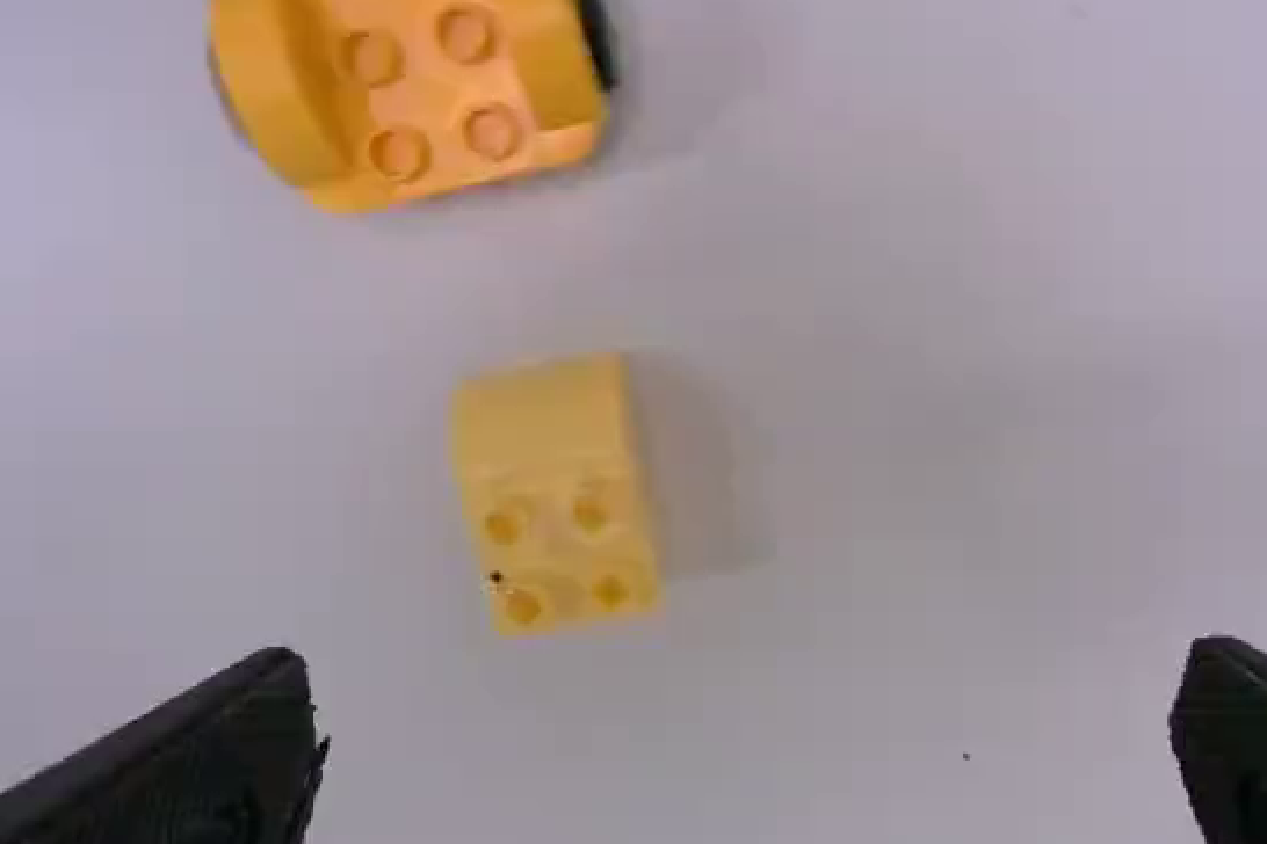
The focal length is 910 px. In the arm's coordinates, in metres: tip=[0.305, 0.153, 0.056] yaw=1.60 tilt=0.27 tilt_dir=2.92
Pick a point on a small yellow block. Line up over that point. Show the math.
Small yellow block: pixel (560, 495)
Spot straight below the gripper: (718, 445)
Offset right in the image ≈ -0.029 m
Offset up in the image ≈ -0.001 m
Image right, in the arm's axes = (cos(yaw), sin(yaw)) = (cos(1.60), sin(1.60)) = (-0.029, 1.000)
Image up, in the arm's axes = (-sin(yaw), cos(yaw)) = (-1.000, -0.029)
Move = offset right × image right + offset up × image up = -0.029 × (-0.029, 1.000) + (-0.001) × (-1.000, -0.029) = (0.002, -0.029) m
New position = tip + move = (0.305, 0.153) + (0.002, -0.029) = (0.307, 0.124) m
Length of the move = √(0.002² + (-0.029)²) = 0.029 m
Lined up before moving (within 0.02 m)? 0.029 ≥ 0.02, so no
